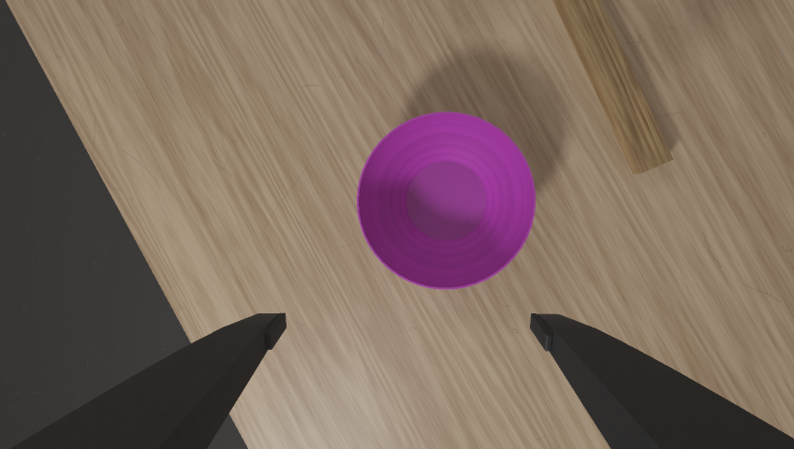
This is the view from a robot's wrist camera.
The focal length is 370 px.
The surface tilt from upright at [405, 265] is 28 deg.
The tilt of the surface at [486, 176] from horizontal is 49 deg.
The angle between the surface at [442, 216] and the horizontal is 0 deg.
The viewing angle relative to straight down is 11 deg.
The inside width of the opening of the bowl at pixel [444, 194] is 95 mm.
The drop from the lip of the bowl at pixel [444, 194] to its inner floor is 35 mm.
